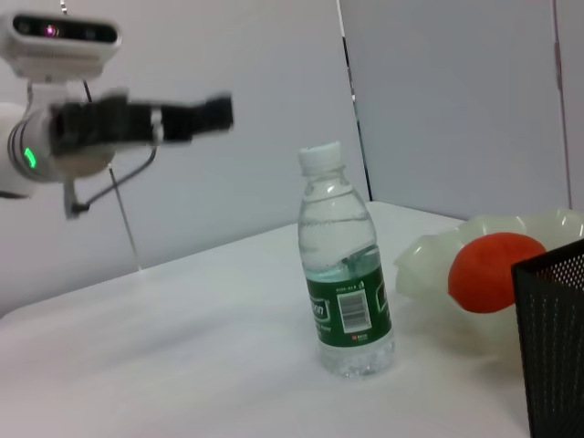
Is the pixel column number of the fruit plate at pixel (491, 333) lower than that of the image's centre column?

no

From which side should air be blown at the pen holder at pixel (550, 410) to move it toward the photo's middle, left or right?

right

